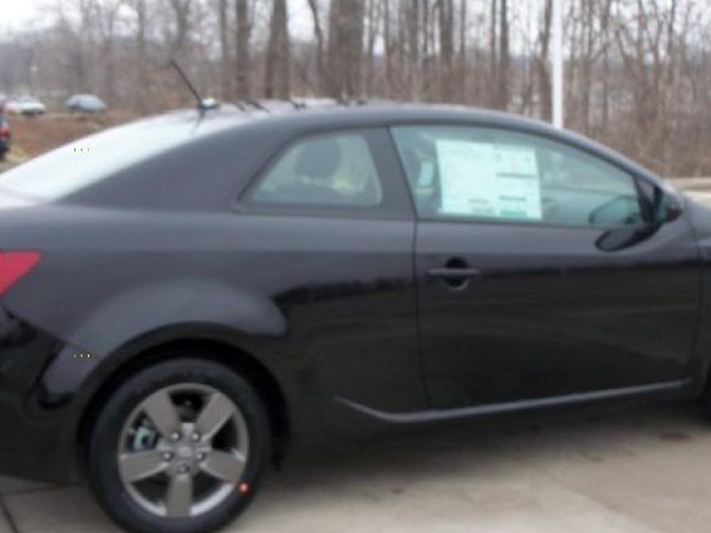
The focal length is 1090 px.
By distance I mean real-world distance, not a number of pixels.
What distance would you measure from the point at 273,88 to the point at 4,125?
7734mm

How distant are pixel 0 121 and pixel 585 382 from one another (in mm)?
21284

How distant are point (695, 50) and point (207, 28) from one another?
56.5ft

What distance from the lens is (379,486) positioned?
4.63 m

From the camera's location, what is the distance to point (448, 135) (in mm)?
4599

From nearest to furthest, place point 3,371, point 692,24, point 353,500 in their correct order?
point 3,371 < point 353,500 < point 692,24

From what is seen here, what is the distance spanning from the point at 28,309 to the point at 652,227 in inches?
109

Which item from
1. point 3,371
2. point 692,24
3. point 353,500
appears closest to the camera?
point 3,371

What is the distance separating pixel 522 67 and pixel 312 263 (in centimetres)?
3053

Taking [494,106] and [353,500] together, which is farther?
[494,106]

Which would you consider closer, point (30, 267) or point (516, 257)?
point (30, 267)

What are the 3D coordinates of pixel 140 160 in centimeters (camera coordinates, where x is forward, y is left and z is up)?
(415, 82, 40)

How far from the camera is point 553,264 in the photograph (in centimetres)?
462

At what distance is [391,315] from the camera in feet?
14.1

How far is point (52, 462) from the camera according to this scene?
12.5ft

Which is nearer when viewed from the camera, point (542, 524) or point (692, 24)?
point (542, 524)

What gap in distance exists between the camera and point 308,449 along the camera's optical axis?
424cm

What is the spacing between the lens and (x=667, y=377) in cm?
502

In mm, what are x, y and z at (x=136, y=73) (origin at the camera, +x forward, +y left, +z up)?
(43244, 8659, 7624)

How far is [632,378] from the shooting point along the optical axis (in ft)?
16.1

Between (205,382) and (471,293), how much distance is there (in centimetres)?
116

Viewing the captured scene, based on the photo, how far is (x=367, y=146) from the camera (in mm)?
4428

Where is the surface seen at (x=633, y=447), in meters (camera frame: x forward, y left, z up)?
(5.15, -1.31, -0.85)
